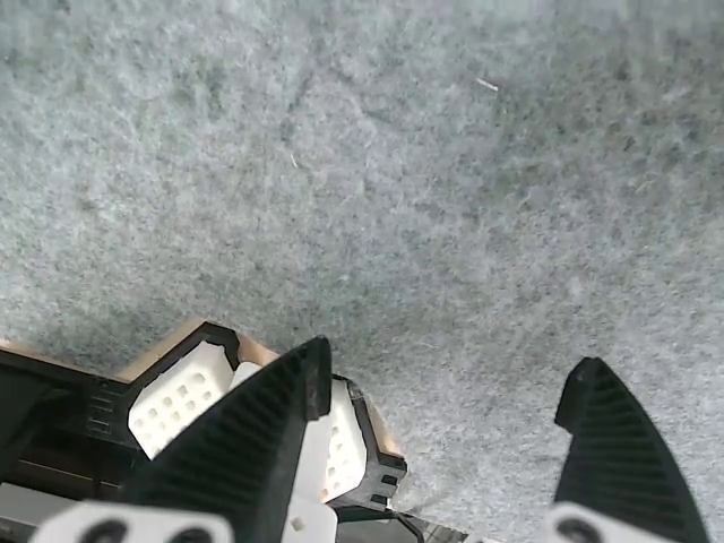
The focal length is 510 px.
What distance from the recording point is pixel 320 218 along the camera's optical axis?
0.184 m

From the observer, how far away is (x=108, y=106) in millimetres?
169

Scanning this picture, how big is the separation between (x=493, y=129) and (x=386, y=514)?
0.725 ft

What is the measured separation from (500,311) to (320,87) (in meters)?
0.107

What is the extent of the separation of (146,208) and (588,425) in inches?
6.41

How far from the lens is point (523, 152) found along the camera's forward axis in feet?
0.545

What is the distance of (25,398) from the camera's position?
230mm

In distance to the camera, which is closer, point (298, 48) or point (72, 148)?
point (298, 48)

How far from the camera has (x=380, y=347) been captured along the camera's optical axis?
214mm

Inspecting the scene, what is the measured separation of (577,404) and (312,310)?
12.0 centimetres

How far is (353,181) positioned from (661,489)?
12.6 centimetres

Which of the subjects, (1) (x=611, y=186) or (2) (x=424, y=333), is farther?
(2) (x=424, y=333)

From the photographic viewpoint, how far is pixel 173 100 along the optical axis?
0.166 metres

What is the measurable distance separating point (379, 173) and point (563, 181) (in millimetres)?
62

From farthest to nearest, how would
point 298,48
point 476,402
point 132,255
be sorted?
point 476,402
point 132,255
point 298,48

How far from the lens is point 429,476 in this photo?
26.2 cm

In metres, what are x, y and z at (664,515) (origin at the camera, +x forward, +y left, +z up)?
(0.078, -0.045, -0.037)

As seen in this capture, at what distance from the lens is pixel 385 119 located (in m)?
0.164

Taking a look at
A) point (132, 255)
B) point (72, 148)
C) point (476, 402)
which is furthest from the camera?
point (476, 402)

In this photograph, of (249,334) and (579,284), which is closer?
(579,284)

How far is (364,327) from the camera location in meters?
0.209

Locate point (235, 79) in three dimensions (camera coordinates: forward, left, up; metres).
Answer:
(0.161, 0.043, 0.061)

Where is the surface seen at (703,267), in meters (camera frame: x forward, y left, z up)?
(0.186, -0.120, 0.002)
